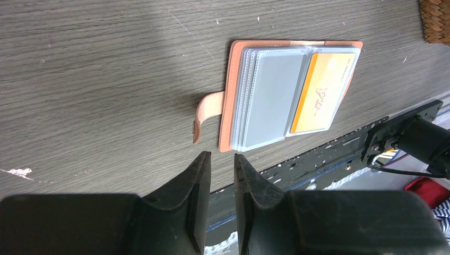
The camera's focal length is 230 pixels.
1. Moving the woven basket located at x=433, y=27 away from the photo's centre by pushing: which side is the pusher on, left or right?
Left.
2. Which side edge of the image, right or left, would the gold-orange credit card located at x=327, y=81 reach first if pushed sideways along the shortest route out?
Right.
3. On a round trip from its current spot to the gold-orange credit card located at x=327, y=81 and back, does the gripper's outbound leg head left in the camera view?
No.
